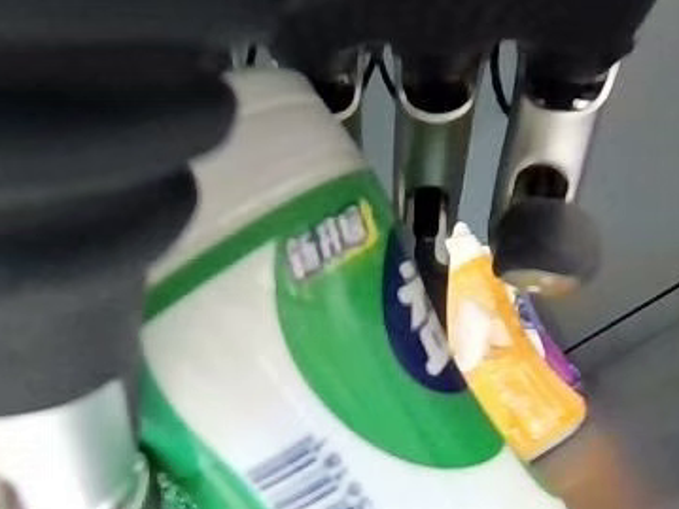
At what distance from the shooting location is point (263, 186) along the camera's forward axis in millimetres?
84

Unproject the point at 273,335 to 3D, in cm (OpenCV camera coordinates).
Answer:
(-0.9, 1.1, 8.2)

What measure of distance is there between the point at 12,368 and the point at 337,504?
43 mm

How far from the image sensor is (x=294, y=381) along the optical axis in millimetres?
81

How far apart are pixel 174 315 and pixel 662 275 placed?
1.179 ft

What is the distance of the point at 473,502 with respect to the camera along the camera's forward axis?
8.0 centimetres

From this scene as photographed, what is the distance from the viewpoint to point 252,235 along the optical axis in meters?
0.083

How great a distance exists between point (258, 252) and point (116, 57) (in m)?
0.035

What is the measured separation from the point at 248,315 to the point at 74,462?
0.029 metres

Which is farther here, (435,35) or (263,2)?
(435,35)

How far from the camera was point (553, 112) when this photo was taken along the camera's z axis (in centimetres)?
11.6

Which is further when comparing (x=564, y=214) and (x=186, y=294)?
(x=564, y=214)

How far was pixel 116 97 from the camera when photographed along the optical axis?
5.3cm

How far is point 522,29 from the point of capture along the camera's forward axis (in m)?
0.078

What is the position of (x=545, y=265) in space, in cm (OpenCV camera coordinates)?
(4.0, 0.2, 11.4)

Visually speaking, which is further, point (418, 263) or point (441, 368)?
point (418, 263)

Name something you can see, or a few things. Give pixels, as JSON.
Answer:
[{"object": "bottle", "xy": [362, 439]}]

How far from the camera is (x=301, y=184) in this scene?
0.281ft
